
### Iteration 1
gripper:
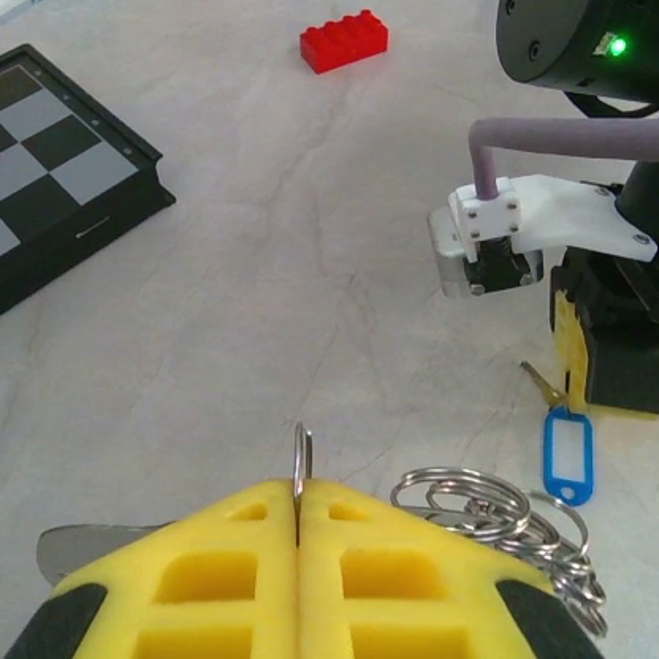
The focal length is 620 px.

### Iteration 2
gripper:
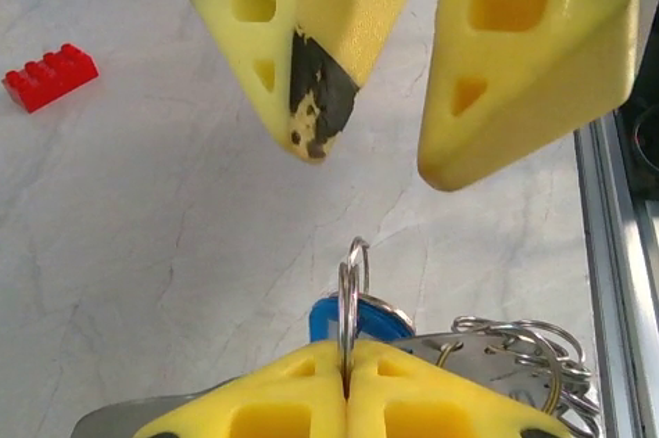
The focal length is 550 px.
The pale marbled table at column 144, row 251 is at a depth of 0.329m.
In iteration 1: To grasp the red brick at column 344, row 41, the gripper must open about 0.035m.
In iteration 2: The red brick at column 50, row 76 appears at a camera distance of 0.432m.
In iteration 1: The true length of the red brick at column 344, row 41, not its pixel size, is 0.071m.
